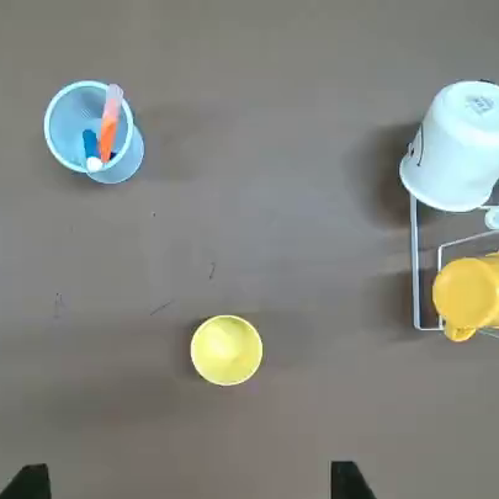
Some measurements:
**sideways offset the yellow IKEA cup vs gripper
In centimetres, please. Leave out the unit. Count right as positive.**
1.3

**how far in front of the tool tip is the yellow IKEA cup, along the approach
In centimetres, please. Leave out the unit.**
40.3

